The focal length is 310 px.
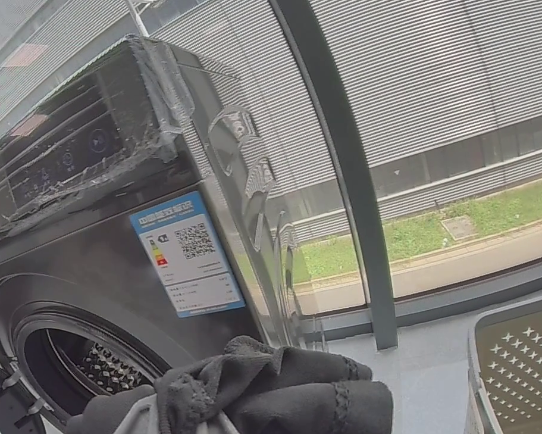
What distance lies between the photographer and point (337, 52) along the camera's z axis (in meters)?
0.749

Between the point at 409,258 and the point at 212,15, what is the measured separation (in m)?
0.885

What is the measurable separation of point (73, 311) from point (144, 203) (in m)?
0.200

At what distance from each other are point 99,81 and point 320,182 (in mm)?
723

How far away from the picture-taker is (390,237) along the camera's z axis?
942 millimetres

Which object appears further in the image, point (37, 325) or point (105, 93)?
point (37, 325)

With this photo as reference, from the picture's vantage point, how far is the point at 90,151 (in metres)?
0.214

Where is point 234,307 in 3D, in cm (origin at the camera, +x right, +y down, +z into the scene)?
(-3.0, 8.0, 26.8)

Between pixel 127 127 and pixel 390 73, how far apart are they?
74.8cm

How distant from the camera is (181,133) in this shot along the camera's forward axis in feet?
0.714

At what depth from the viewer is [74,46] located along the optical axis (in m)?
0.781

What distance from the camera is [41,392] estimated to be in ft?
1.325

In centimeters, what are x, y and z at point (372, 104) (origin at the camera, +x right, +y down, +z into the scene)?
(26.7, -28.3, 79.4)

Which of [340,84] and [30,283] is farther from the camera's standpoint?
[340,84]

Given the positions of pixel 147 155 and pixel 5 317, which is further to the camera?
pixel 5 317

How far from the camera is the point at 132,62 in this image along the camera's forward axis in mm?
196

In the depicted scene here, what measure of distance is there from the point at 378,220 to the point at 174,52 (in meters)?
0.644

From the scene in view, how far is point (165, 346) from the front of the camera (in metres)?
0.304

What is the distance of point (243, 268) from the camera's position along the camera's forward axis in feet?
0.864

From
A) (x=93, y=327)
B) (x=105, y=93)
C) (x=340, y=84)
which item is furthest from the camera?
(x=340, y=84)

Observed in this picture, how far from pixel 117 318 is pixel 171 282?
0.333ft

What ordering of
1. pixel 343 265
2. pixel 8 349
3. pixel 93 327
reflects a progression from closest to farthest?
pixel 93 327 < pixel 8 349 < pixel 343 265

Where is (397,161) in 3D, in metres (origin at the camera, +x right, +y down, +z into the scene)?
(0.344, -0.148, 0.851)
